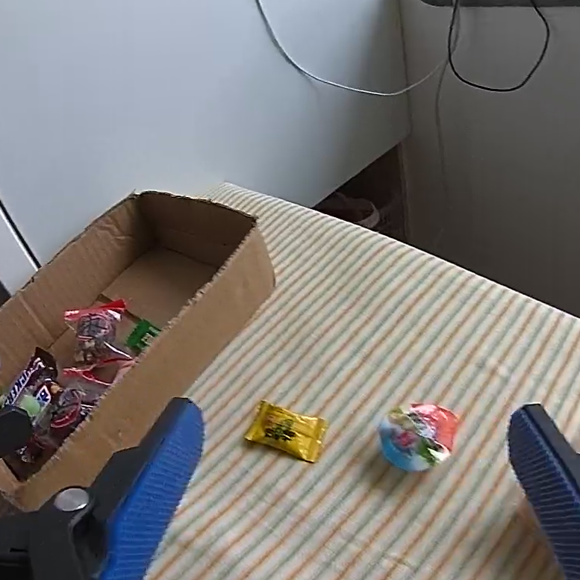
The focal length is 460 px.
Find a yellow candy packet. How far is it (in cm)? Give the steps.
Pixel: (297, 434)
Opposite edges: (254, 418), (322, 443)
Size in the image = √((322 - 254)² + (443 - 418)²) = 72 px
Actual size ≈ 4.3 cm
Distance = focal length × actual size / size in the image = 460 × 4.3 / 72 = 27.5 cm
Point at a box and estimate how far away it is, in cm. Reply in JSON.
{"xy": [189, 266], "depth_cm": 38.6}
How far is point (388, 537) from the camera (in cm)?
21.2
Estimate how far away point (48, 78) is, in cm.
31.0
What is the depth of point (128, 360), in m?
0.297
